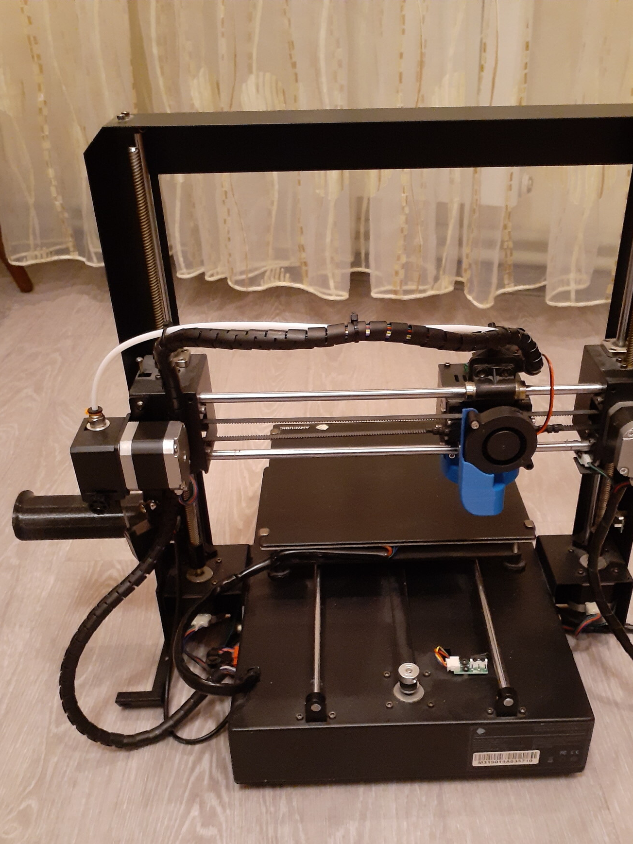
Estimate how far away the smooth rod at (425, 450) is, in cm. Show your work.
Opposite edges: (211, 455), (590, 445)
Actual size ≈ 29.3 cm
Size in pixels = √((590 - 211)² + (455 - 445)²) = 379 px
Focal length ≈ 780 px
Distance from the camera = focal length × actual size / size in pixels = 780 × 29.3 / 379 = 60.3 cm
